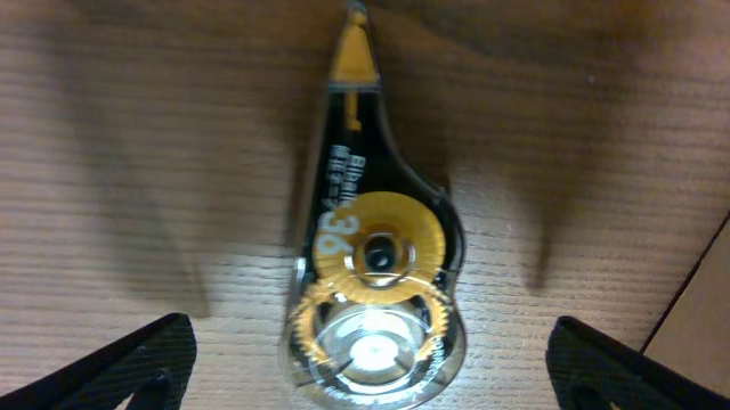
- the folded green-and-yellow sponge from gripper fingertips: can't see any folded green-and-yellow sponge
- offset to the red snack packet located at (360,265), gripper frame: not visible
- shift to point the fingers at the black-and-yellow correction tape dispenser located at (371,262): 0.2 cm to the right / 2.6 cm up
